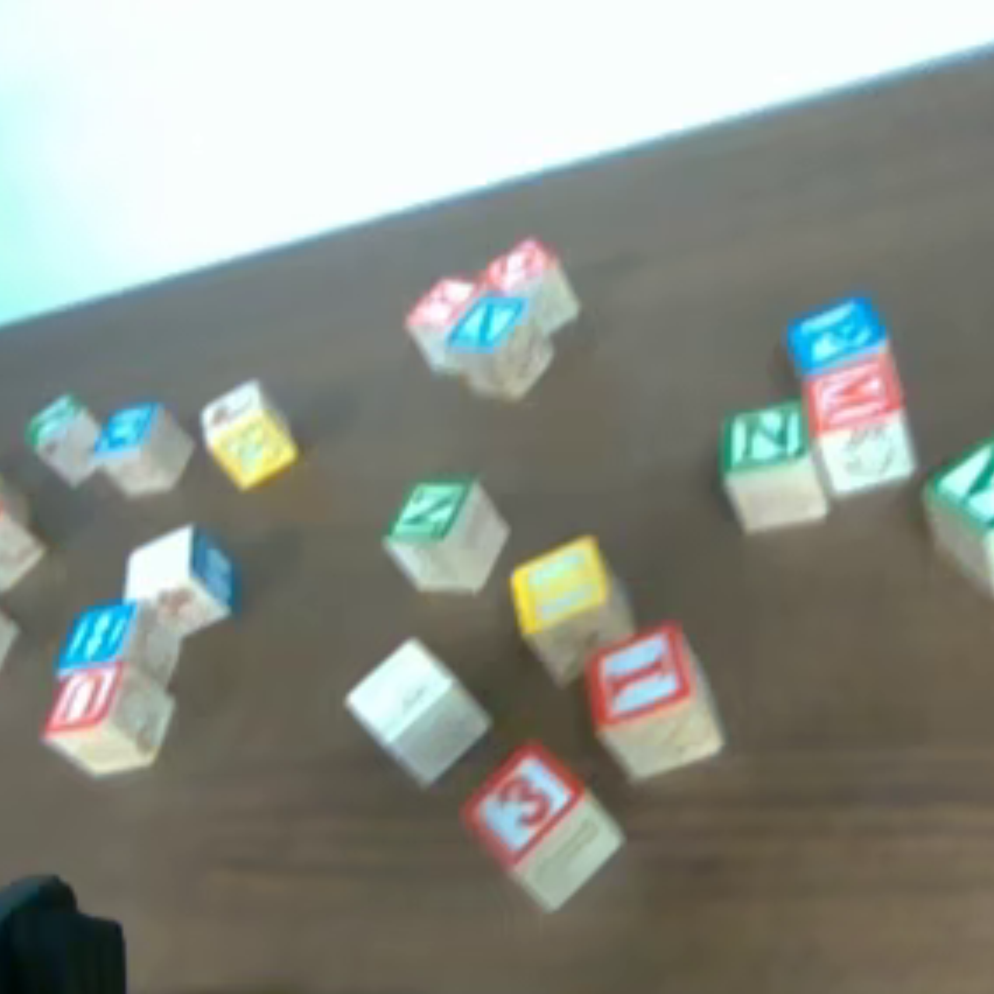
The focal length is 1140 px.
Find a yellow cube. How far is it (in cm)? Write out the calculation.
Position in the image: (246, 432)
Edge pixels: (221, 396), (273, 475)
Apparent size = sqrt((273 - 221)**2 + (475 - 396)**2) = 95 px
True size ~ 4.4 cm
Distance = focal length * true size / apparent size = 1140 * 4.4 / 95 = 52.8 cm
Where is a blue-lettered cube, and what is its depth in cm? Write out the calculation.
Position in the image: (120, 635)
Edge pixels: (67, 635), (175, 646)
Apparent size = sqrt((175 - 67)**2 + (646 - 635)**2) = 109 px
True size ~ 4.2 cm
Distance = focal length * true size / apparent size = 1140 * 4.2 / 109 = 43.9 cm
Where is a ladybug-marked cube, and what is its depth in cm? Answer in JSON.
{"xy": [992, 495], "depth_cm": 34.0}
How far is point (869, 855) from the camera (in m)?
0.312
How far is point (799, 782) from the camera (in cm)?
33.4
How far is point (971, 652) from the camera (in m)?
0.343
